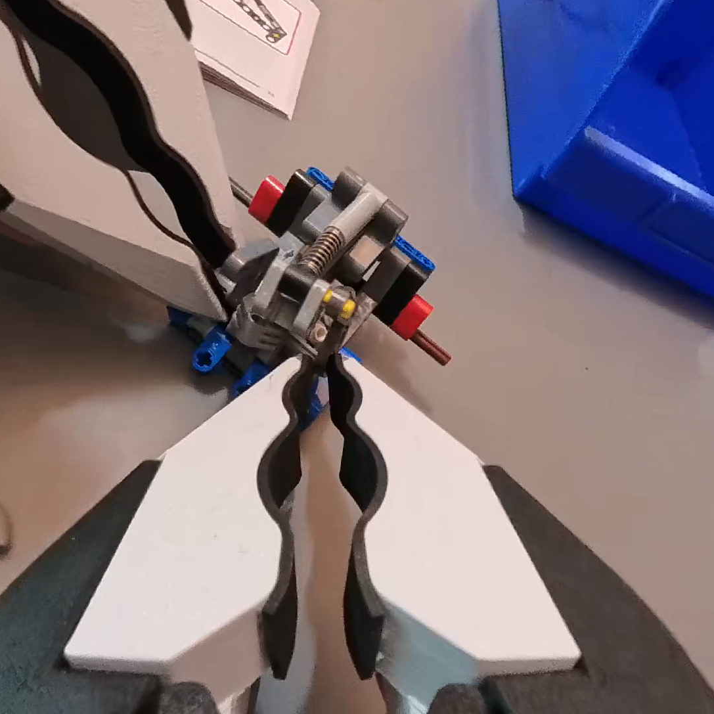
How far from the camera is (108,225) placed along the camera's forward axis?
0.123 metres

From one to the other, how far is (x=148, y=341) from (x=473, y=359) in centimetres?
13.2

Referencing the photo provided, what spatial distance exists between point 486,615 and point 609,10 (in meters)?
0.292

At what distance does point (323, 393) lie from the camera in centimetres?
16.7

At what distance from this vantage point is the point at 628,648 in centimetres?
6.4

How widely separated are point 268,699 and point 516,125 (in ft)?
1.061

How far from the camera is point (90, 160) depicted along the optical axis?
0.390 feet

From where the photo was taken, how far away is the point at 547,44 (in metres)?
0.325

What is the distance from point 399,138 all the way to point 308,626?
24.0 centimetres

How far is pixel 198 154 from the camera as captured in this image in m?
0.140

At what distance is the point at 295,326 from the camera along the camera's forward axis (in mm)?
138

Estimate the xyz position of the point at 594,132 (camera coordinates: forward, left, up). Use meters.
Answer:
(0.262, -0.107, 0.100)

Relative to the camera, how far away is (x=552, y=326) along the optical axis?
26.5cm

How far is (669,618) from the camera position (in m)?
0.204

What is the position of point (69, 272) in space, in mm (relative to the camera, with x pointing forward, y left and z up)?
(164, 91, 26)

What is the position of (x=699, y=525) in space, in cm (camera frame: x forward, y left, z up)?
(23.9, -15.1, -7.6)

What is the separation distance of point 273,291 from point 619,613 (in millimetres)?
101
